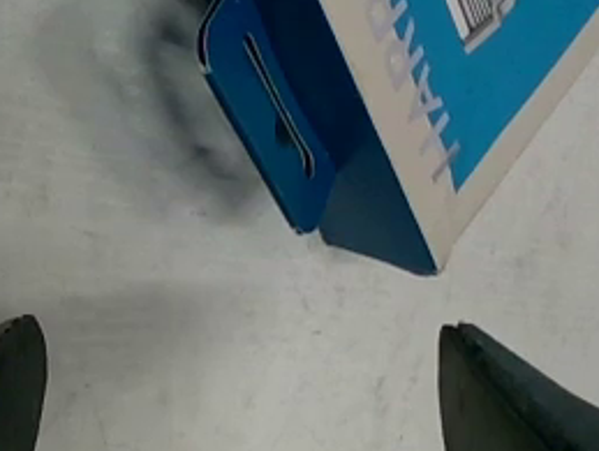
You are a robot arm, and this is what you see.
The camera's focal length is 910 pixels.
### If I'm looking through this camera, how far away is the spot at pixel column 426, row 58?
Around 19.1 centimeters

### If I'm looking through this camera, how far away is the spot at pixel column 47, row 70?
Around 16.4 centimeters

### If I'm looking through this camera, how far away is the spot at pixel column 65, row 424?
Around 18.4 centimeters

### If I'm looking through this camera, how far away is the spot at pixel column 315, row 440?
Around 24.6 centimeters

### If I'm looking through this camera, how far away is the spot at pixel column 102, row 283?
Around 18.3 centimeters

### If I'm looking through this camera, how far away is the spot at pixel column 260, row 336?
Around 22.1 centimeters

